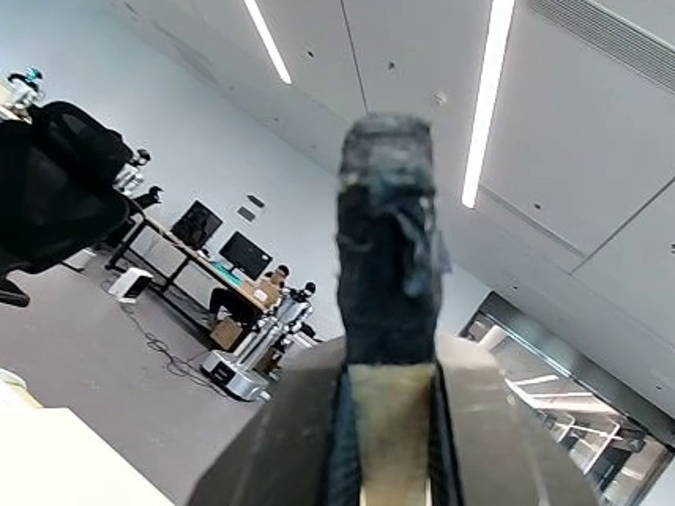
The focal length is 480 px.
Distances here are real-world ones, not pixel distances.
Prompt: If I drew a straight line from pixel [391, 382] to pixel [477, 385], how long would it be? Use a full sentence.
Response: Pixel [391, 382] and pixel [477, 385] are 14 mm apart.

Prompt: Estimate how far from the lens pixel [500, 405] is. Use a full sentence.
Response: Seen from the camera, pixel [500, 405] lies at a depth of 66 mm.

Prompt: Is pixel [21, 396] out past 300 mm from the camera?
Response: Yes

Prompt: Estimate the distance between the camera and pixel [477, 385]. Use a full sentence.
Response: Measured from the camera, pixel [477, 385] is 71 mm away.

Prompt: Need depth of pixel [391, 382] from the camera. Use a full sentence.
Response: The camera is separated from pixel [391, 382] by 76 mm.

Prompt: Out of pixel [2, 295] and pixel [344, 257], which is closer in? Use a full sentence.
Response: Of pixel [2, 295] and pixel [344, 257], the lower depth value goes to pixel [344, 257].

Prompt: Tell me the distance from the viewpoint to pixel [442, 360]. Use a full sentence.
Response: The camera sees pixel [442, 360] at a depth of 76 mm.

